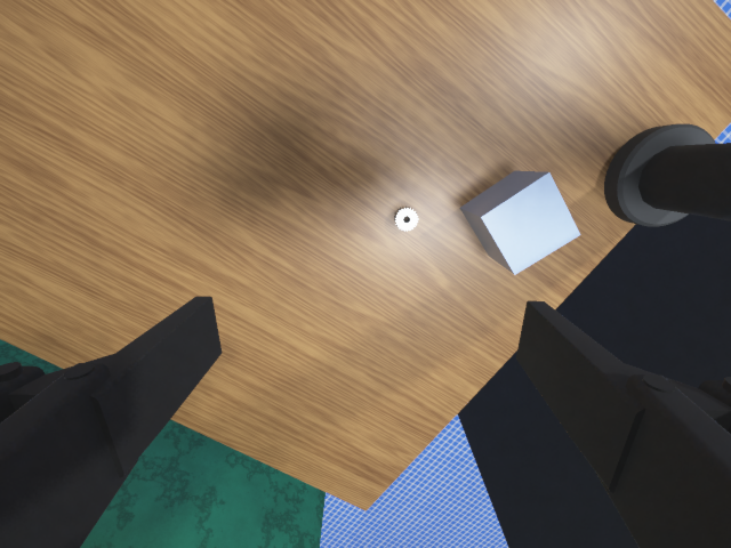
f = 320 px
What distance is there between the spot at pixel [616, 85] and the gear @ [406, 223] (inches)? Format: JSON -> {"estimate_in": 8.6}
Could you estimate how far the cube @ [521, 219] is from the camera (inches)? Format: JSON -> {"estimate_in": 10.3}
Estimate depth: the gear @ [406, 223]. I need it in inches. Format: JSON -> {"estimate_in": 12.1}
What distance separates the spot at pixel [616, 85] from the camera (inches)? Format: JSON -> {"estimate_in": 11.2}
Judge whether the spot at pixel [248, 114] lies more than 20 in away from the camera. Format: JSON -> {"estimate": false}
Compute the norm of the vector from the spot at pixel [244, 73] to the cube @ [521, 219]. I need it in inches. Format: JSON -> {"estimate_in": 10.4}
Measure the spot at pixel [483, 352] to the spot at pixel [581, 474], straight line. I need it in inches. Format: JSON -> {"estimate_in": 14.5}
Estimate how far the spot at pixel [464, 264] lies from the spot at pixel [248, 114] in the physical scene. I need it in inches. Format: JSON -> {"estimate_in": 9.9}
